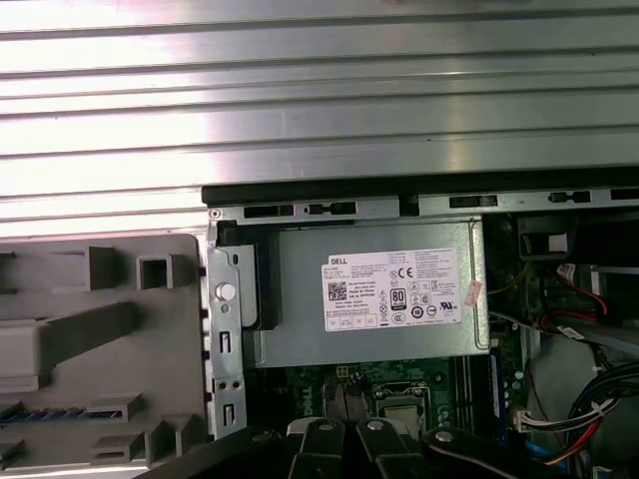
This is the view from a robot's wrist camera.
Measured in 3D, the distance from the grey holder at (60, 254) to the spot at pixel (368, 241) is 306 mm.
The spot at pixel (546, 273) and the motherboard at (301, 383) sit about 242 mm from each other.
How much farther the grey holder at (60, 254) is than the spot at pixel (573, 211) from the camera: 144 mm.
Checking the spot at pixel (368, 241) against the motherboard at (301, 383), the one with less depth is the spot at pixel (368, 241).
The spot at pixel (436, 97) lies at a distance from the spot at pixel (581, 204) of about 211 mm.
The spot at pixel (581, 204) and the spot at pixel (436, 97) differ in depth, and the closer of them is the spot at pixel (581, 204).
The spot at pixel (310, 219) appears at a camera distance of 213 mm.
